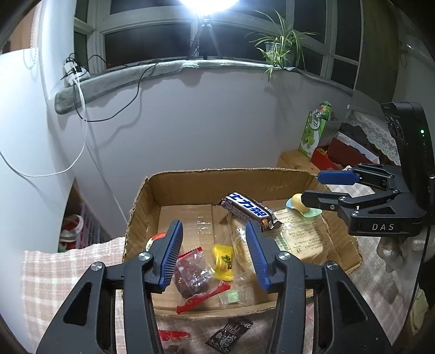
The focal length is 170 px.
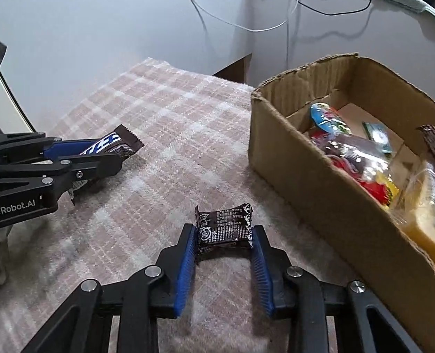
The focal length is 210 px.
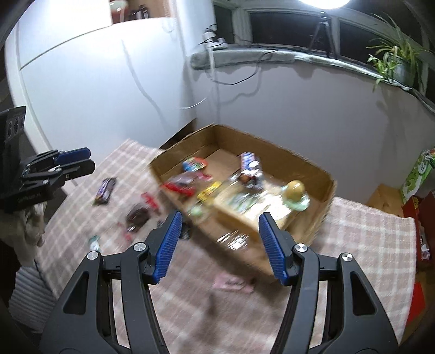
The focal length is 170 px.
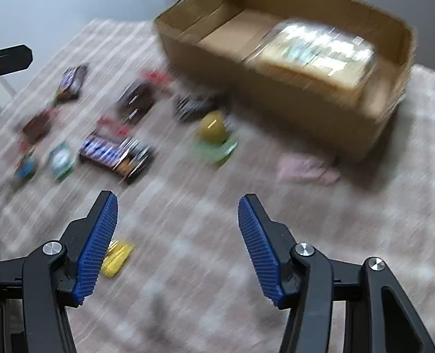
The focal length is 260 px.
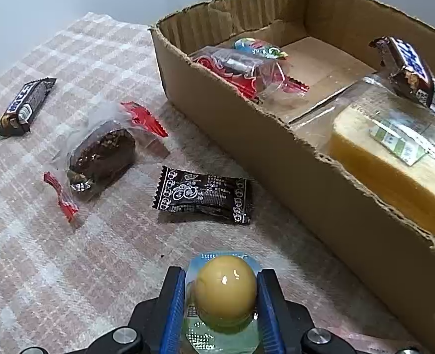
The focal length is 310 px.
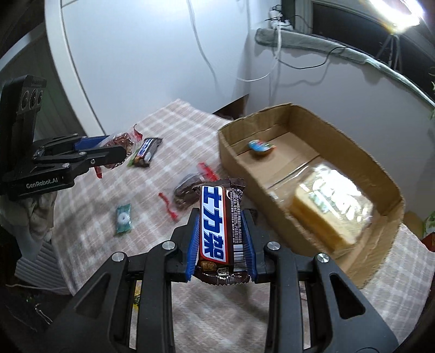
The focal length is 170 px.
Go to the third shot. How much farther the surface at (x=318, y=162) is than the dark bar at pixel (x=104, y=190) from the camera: 333 mm.
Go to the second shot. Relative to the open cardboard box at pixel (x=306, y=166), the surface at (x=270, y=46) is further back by 458 mm.
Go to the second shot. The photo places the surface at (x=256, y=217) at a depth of 139 mm.
